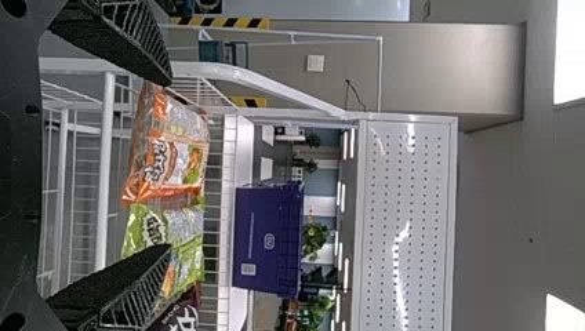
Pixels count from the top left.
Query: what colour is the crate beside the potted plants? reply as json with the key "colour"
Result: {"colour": "dark blue-purple"}
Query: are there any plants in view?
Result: yes, a few green ones
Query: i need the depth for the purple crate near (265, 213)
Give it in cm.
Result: about 144 cm
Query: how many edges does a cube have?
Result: 12 edges
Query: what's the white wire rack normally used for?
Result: holding or displaying goods
